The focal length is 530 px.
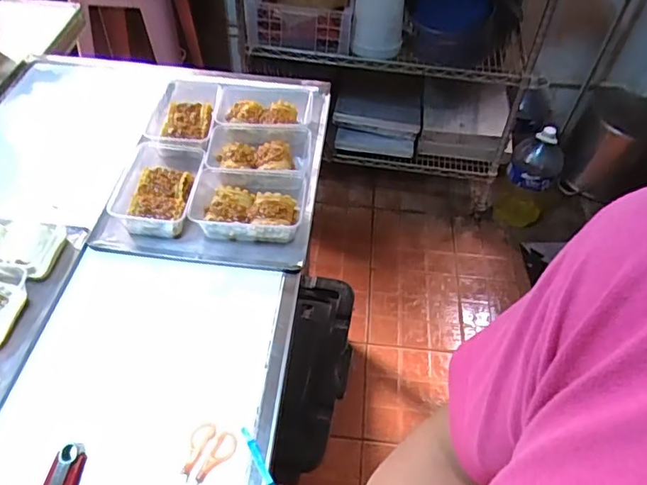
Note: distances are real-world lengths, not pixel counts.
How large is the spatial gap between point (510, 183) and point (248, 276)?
1373 mm

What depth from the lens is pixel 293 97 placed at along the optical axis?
39.61 inches

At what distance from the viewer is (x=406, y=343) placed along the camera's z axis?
1.67m

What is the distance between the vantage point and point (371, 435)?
1459mm

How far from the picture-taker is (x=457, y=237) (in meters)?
1.92

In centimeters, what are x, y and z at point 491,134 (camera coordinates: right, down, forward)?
(56.9, -36.7, 179.5)

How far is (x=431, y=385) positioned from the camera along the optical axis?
5.194ft

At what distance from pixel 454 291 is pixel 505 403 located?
1554mm

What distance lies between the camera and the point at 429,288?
1.79 meters

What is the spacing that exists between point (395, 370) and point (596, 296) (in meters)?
1.44

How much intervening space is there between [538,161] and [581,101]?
40.0cm

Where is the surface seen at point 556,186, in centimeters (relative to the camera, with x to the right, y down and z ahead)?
(80.9, -19.3, 183.8)

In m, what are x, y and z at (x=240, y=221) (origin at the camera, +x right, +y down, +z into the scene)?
(-0.124, -0.031, 0.795)

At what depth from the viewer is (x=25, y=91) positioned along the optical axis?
1.08 metres

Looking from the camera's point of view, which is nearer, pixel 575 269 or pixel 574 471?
pixel 574 471

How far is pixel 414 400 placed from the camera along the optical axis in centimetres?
155.3

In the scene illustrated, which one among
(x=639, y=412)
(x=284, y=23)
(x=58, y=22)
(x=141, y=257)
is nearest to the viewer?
(x=639, y=412)

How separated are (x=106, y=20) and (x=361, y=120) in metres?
0.92

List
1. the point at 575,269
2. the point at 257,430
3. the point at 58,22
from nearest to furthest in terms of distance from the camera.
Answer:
the point at 575,269 < the point at 257,430 < the point at 58,22

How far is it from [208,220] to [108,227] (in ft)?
0.49

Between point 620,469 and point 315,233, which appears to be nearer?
point 620,469

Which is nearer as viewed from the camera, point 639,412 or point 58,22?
point 639,412

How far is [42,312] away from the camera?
2.363 feet
